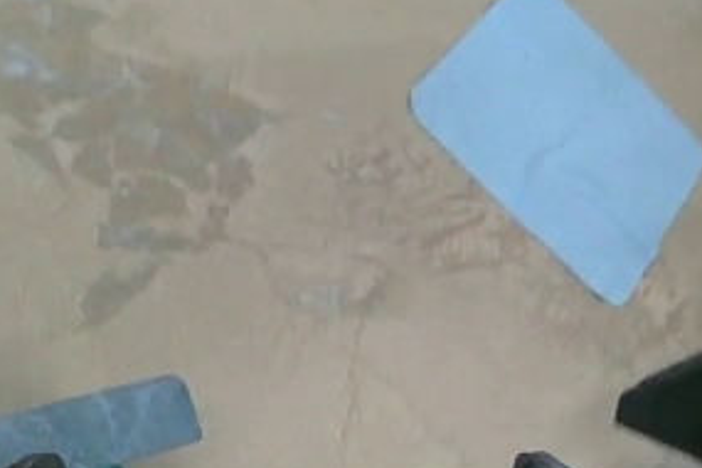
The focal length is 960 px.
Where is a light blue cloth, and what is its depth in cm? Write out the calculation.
Pixel: (533, 102)
Opposite edges: (466, 34), (664, 233)
Span in the image = √((664 - 466)² + (233 - 34)²) = 281 px
True span ≈ 13.5 cm
Distance from the camera = focal length · true span / span in the image = 960 · 13.5 / 281 = 46.1 cm
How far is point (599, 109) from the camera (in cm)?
47.4
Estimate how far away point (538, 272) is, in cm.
41.4
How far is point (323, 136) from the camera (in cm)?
38.7
